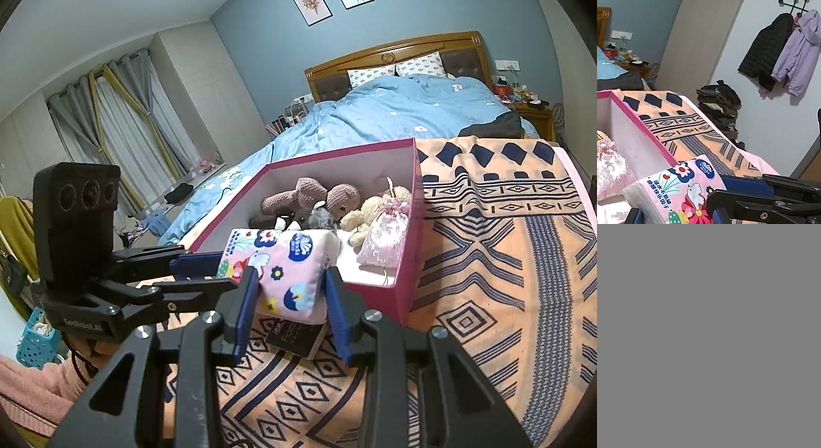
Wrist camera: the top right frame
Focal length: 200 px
How far are the pink tissue pack located at column 678, row 193 and the point at column 705, row 88 from each other?
Answer:
165 centimetres
Depth reading at the pink tissue pack located at column 678, row 193?
Answer:
11 centimetres
What's the camera's distance to the point at column 775, row 39?
Answer:
146 centimetres
What's the camera's distance to the point at column 705, row 88?
Answer:
175 centimetres
From the camera's point of view, which is nearer: the point at column 634, row 146 or the point at column 764, row 25?
Answer:
the point at column 634, row 146
What's the distance to the point at column 783, row 100 from the camera position?
Answer:
153 centimetres
Depth reading at the point at column 650, row 10?
Answer:
207 centimetres
